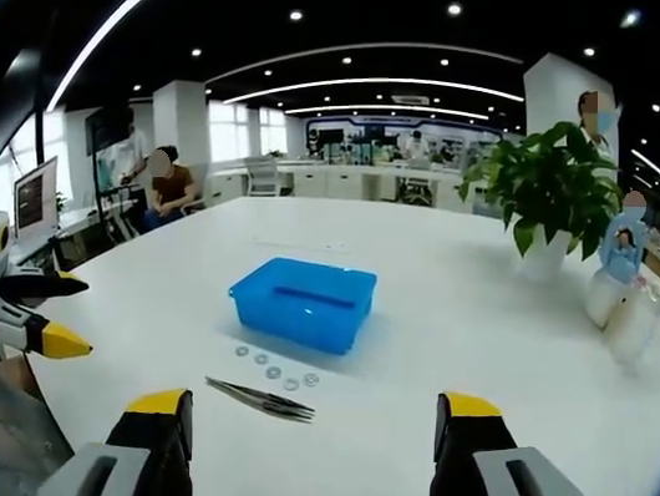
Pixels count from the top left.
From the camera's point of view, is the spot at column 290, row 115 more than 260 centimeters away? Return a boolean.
True
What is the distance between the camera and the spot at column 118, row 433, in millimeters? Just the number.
66
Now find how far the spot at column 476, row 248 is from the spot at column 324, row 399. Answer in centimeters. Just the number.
55.8
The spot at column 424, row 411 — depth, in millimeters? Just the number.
207
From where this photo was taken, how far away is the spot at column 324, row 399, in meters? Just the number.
0.227
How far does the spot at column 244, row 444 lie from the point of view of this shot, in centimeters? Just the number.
17.2
